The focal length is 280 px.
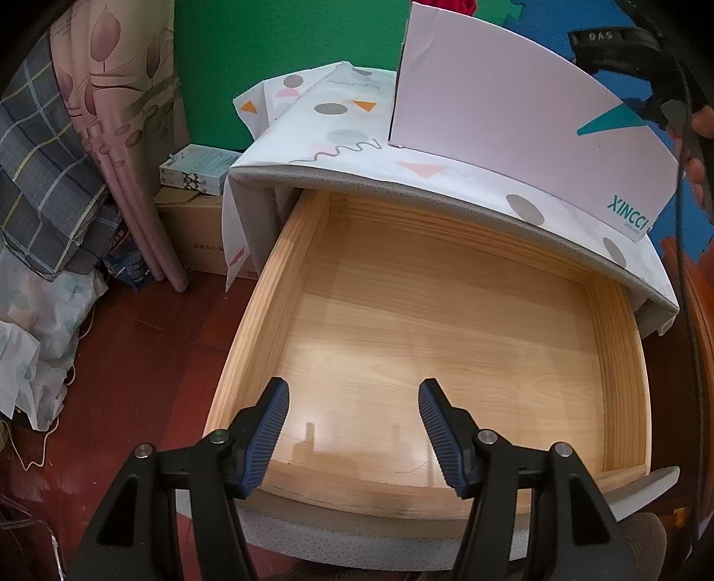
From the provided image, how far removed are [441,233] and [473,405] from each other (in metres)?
0.199

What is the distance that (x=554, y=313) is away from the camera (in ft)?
0.920

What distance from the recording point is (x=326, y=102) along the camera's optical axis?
0.220 m

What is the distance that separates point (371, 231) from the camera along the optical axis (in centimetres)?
31.5

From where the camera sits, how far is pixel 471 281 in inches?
11.47

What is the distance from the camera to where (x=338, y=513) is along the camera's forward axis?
11.2 cm

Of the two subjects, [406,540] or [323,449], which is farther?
[323,449]

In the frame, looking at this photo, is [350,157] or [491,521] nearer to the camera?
[491,521]

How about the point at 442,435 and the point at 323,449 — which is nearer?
the point at 442,435

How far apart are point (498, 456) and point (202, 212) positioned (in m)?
0.575

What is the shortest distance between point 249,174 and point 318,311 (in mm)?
142

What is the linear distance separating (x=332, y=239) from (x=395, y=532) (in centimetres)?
28.2

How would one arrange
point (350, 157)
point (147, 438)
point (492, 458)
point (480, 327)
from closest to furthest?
point (492, 458) < point (350, 157) < point (480, 327) < point (147, 438)

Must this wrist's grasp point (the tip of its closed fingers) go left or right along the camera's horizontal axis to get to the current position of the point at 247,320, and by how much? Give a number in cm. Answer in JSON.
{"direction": "left", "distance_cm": 6.8}

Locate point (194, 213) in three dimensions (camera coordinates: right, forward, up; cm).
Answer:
(-32.0, 46.7, 19.1)

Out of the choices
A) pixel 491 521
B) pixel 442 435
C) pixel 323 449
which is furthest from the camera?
pixel 323 449

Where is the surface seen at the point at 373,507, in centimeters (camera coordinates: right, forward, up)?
(1.1, 11.9, -10.8)

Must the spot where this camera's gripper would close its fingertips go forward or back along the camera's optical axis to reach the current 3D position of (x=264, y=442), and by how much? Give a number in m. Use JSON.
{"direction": "back", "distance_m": 0.049}

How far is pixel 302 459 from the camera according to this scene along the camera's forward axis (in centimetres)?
19.4

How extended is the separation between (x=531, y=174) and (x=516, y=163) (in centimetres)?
1.7

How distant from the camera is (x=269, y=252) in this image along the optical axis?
0.770 feet

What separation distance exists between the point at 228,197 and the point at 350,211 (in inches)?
6.14

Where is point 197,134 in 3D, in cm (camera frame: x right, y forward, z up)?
(-37.5, 48.9, 42.0)

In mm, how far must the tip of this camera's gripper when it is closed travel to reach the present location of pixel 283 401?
37

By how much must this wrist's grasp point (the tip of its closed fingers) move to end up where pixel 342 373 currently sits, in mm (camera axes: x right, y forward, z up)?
(-9, 102, -22)

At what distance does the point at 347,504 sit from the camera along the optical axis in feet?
0.392

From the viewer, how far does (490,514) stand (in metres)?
0.044
